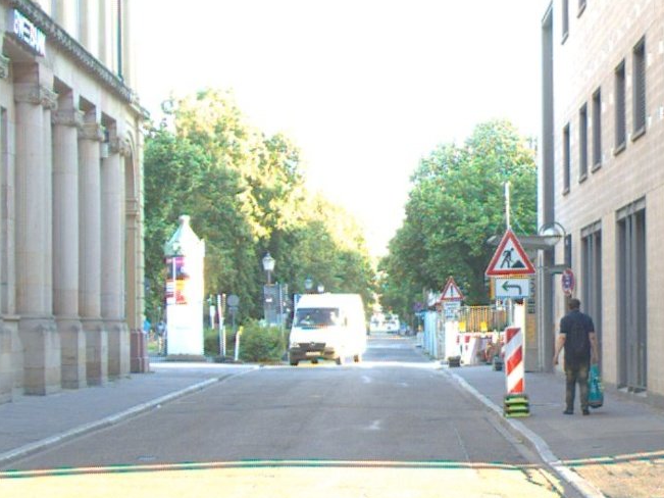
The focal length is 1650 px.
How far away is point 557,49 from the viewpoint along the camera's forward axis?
141ft

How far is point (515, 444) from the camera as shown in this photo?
71.0 feet

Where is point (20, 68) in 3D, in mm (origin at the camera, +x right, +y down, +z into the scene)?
(-6119, -3396, 34083)

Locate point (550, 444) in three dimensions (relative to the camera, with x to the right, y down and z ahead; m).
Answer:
(2.71, 2.32, 20.40)

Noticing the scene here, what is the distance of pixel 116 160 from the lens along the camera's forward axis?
43.3m

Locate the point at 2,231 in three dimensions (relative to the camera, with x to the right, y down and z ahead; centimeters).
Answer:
(-579, -28, 3039)

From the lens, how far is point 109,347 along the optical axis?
133ft

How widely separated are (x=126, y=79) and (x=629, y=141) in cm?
2056

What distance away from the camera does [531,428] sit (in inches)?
921

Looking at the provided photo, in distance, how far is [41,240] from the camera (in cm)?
3403

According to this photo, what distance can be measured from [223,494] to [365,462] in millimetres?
3622

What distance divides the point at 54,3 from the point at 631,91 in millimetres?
13823

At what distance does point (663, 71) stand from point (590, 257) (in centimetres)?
1005

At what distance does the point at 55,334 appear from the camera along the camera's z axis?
34.4m

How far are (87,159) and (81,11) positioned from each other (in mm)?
3404

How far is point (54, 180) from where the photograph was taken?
35.0 metres

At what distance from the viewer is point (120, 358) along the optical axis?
42945 mm
